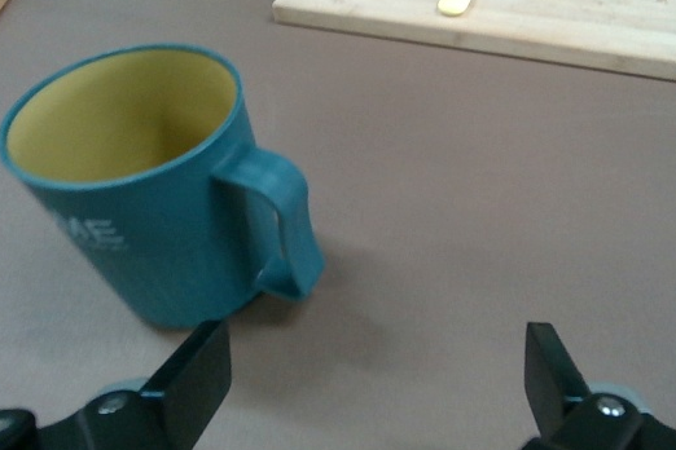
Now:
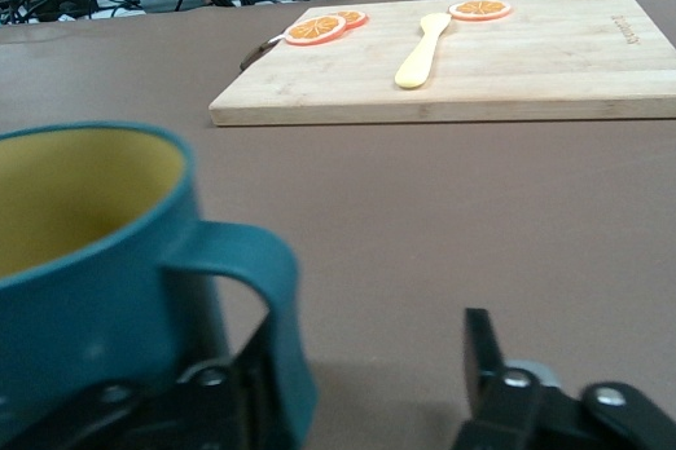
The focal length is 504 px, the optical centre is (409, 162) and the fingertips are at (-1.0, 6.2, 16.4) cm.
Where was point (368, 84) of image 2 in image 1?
[414, 4]
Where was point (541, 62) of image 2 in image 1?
[572, 8]
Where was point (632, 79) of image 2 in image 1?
[647, 39]
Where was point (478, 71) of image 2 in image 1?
[513, 8]
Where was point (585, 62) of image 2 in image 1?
[611, 14]
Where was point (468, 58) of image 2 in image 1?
out of view
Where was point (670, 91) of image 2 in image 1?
out of view
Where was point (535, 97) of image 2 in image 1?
[557, 42]
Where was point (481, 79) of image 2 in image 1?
[514, 16]
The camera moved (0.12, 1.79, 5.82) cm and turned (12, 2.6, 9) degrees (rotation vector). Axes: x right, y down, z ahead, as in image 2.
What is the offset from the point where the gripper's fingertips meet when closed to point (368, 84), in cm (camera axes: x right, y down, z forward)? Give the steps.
Match in image 1: (414, 4)
Lens distortion: small
Without the rotation = (414, 4) rotated by (-12, -2.6, -9) degrees = (376, 117)
Parallax in y = 117 - 84 = 33 px
Pixels from centre = 117 - 162 = -45 px
Depth = (focal length * move down - pixels from centre * move ahead) / parallax = (504 * 1.79 - (-45) * 5.82) / 33 = (902.16 - (-261.9)) / 33 = 1164.06 / 33 = 35.3 cm
Right of the camera = (x - centre x) * depth / focal length = (368 - 409) * 35.3 / 504 = -2.9 cm
Down from the camera = (y - centre y) * depth / focal length = (84 - 162) * 35.3 / 504 = -5.5 cm
Offset = (right, down, depth) - fingertips = (-2.9, -5.5, 35.3) - (-1.0, 6.2, 16.4) = (-1.9, -11.7, 18.9) cm
Between the fingers? no
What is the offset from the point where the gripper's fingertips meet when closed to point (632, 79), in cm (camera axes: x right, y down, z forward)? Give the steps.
Match in image 1: (647, 39)
Lens distortion: small
Without the rotation = (647, 39) rotated by (-12, -2.6, -9) degrees = (599, 116)
Parallax in y = 116 - 79 = 37 px
Pixels from centre = 116 - 162 = -46 px
Depth = (focal length * move down - pixels from centre * move ahead) / parallax = (504 * 1.79 - (-46) * 5.82) / 37 = (902.16 - (-267.72)) / 37 = 1169.88 / 37 = 31.6 cm
Right of the camera = (x - centre x) * depth / focal length = (632 - 409) * 31.6 / 504 = 14.0 cm
Down from the camera = (y - centre y) * depth / focal length = (79 - 162) * 31.6 / 504 = -5.2 cm
Offset = (right, down, depth) - fingertips = (14.0, -5.2, 31.6) - (-1.0, 6.2, 16.4) = (15.0, -11.4, 15.2) cm
Between the fingers? no
